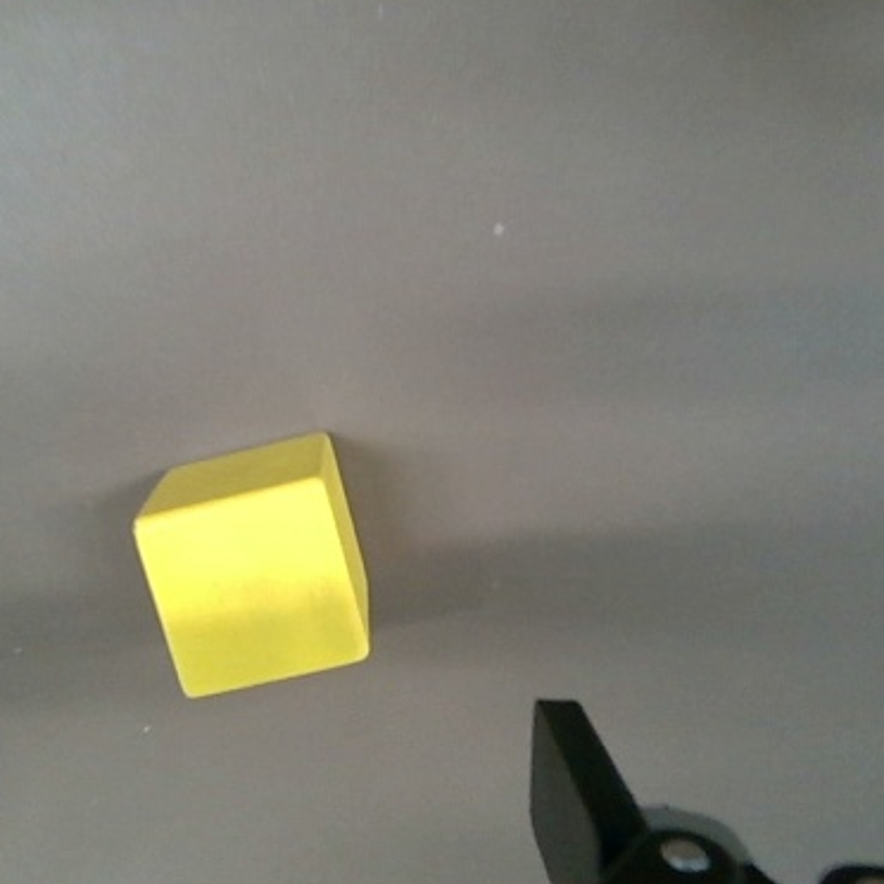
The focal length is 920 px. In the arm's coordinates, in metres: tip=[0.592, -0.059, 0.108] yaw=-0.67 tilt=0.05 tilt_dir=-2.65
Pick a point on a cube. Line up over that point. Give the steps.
Cube: at (253, 566)
Spot straight below the gripper: (290, 590)
Error right in the image ≈ -0.009 m
Error up in the image ≈ 0.007 m
Image right, in the arm's axes = (cos(yaw), sin(yaw)) = (cos(-0.67), sin(-0.67)) = (0.784, -0.621)
Image up, in the arm's axes = (-sin(yaw), cos(yaw)) = (0.621, 0.784)
Move = error right · image right + error up · image up = -0.009 · (0.784, -0.621) + 0.007 · (0.621, 0.784) = (-0.003, 0.011) m
New position = tip + move = (0.592, -0.059) + (-0.003, 0.011) = (0.589, -0.048) m
Length of the move = √((-0.003)² + 0.011²) = 0.011 m
Lined up already (within 0.02 m)? 0.011 < 0.02, so yes
